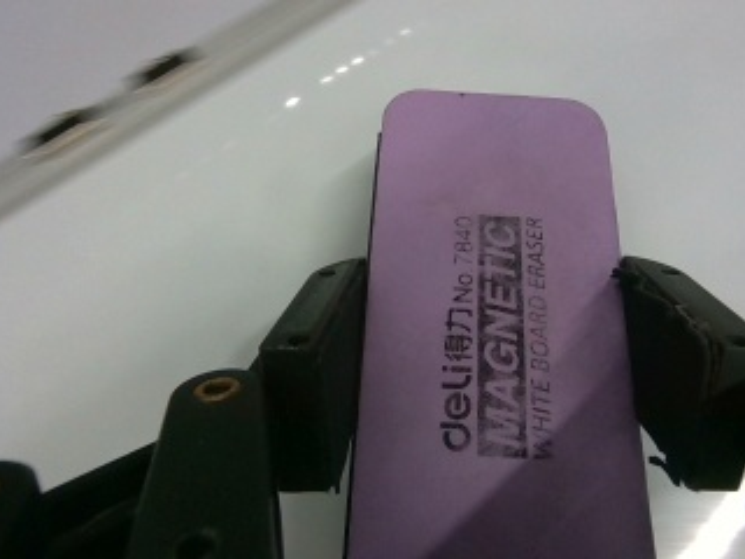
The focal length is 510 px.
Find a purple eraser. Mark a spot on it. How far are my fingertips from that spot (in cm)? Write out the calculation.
Where the fingertips would meet: pixel (487, 313), depth: about 11.4 cm
Purple eraser: pixel (497, 469), depth: about 7.6 cm
Forward = object depth - fingertip depth = 7.6 - 11.4 = -3.8 cm
Right of the fingertips: about -0.2 cm
Down from the fingertips: about 2.1 cm
Total distance = sqrt(forward^2 + right^2 + down^2) = sqrt((-3.8)^2 + (-0.2)^2 + 2.1^2) = 4.3 cm
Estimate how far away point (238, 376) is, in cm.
6.7
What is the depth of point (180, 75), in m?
0.15
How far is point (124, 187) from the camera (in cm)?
14.0
